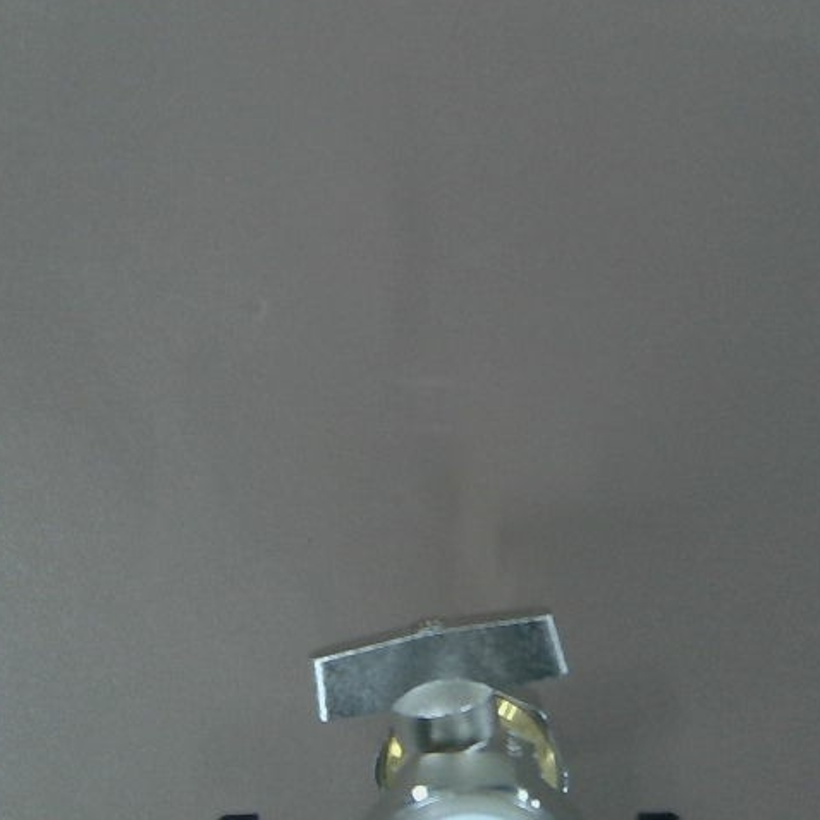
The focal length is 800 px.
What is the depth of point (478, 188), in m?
0.204
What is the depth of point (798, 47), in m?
0.196
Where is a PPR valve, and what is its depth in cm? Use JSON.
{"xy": [468, 752], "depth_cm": 15.4}
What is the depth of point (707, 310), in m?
0.202
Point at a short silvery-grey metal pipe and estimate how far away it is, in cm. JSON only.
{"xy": [446, 715], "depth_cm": 15.6}
